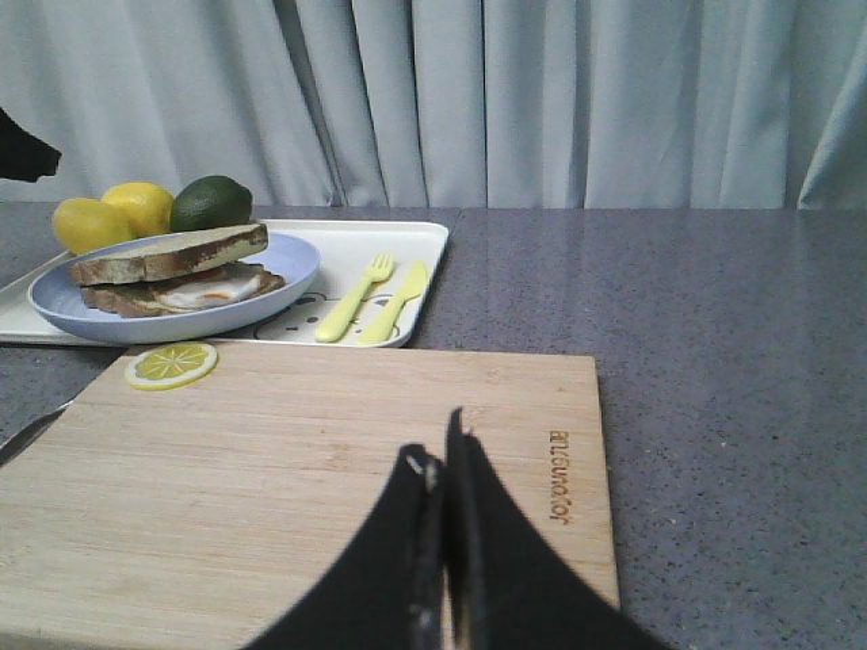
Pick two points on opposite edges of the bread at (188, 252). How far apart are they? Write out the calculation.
Actual span ≈ 15.9 cm
Opposite edges: (72, 279), (267, 234)
Span in the image = √((267 - 72)² + (279 - 234)²) = 200 px
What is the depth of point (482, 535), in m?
0.08
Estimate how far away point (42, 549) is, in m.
0.32
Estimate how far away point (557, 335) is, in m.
0.51
